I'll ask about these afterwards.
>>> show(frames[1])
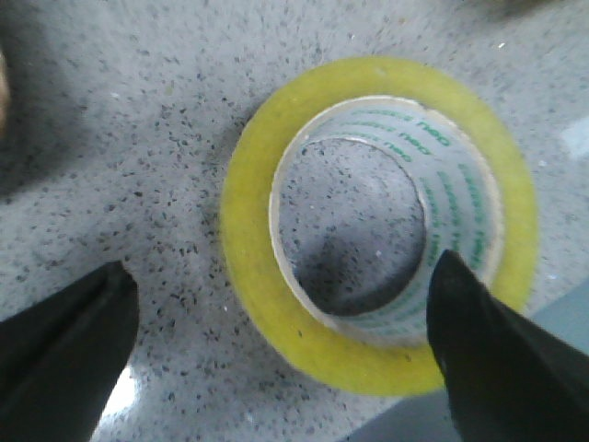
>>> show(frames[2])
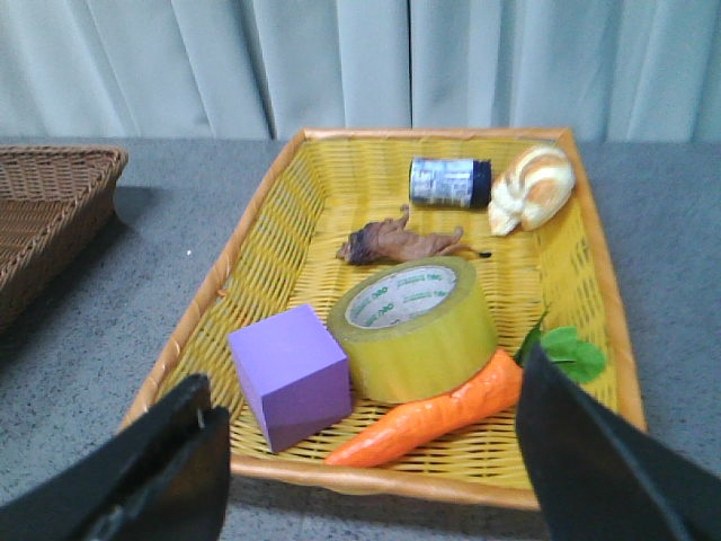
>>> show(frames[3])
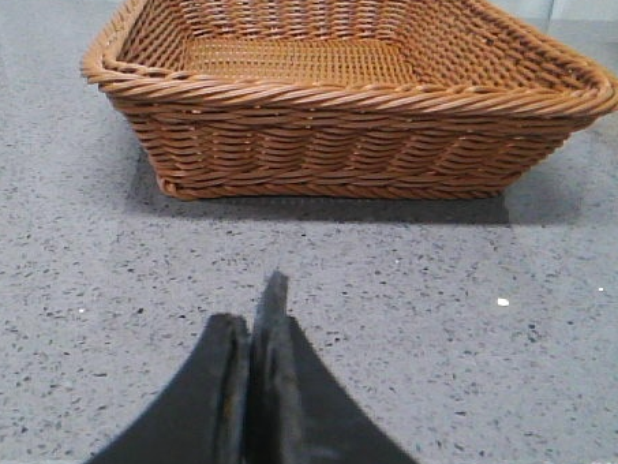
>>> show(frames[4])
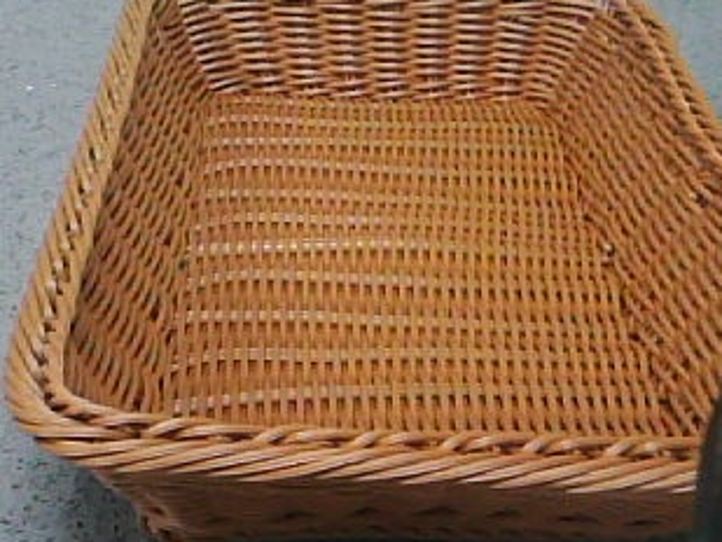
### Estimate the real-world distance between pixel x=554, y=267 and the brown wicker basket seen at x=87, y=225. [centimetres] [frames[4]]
About 19.2 cm

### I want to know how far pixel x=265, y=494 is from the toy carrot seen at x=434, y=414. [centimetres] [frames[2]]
About 11.8 cm

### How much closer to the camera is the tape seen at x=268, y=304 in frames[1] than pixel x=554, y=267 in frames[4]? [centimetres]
31.7 cm

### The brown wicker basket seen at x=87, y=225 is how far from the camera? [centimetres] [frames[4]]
About 35.7 cm

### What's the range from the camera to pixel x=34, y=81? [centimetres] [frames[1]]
About 17.9 cm

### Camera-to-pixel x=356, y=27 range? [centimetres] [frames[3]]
About 57.3 cm

